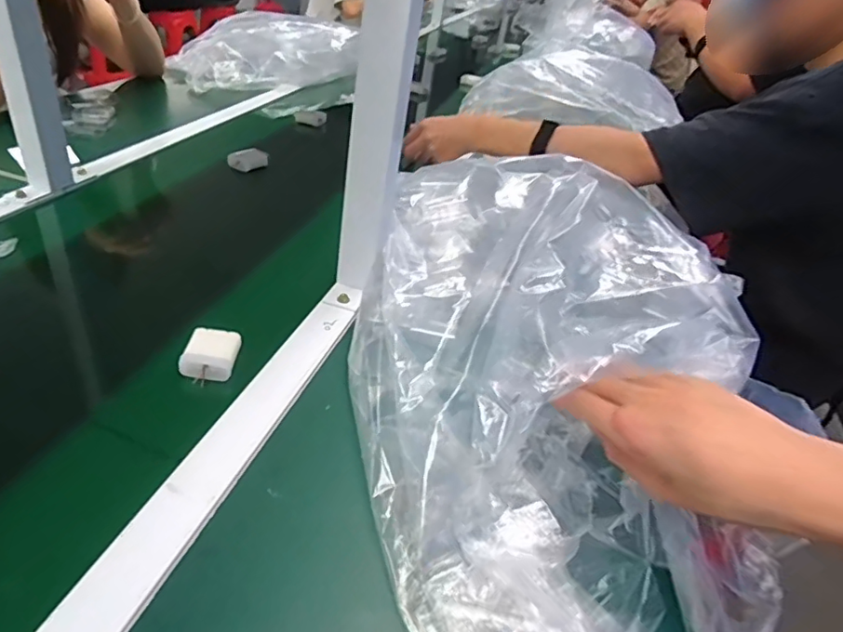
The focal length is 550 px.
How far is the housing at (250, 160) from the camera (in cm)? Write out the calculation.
Edges: (228, 164), (268, 154)
Actual span ≈ 6.4 cm
Span in pixels = √((268 - 228)² + (164 - 154)²) = 41 px
Depth = focal length · actual span / span in pixels = 550 · 6.4 / 41 = 85.9 cm
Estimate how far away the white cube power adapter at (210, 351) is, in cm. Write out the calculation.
Edges: (180, 355), (238, 355)
Actual span ≈ 5.0 cm
Span in pixels = 238 - 180 = 58 px
Depth = focal length · actual span / span in pixels = 550 · 5.0 / 58 = 47.4 cm
